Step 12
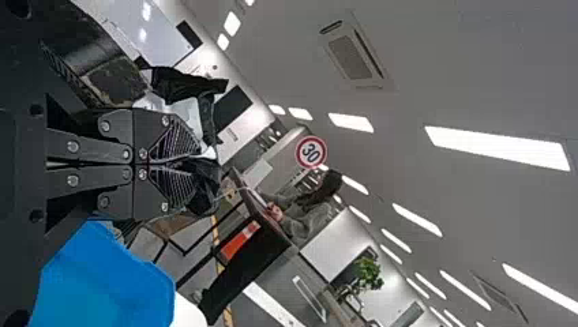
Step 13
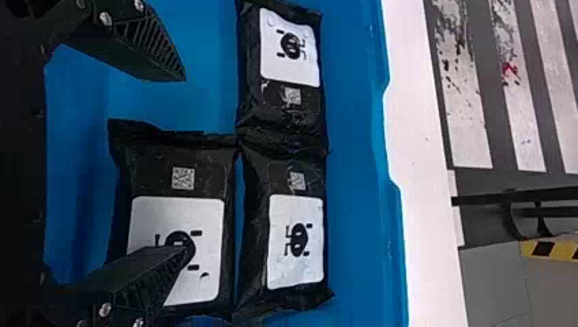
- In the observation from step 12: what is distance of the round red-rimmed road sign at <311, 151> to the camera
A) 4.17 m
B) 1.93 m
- A
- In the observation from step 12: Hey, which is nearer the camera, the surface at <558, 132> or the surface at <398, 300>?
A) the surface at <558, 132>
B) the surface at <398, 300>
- A
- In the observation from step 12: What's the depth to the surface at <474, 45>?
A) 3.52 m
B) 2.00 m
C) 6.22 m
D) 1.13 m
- B
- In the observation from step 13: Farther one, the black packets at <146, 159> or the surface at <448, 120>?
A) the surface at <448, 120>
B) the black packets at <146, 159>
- A
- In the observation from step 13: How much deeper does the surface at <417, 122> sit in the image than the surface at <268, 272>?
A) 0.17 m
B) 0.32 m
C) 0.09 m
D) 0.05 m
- A
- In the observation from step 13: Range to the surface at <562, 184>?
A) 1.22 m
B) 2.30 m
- B
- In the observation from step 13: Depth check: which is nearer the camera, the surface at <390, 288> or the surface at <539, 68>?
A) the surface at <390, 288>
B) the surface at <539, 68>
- A
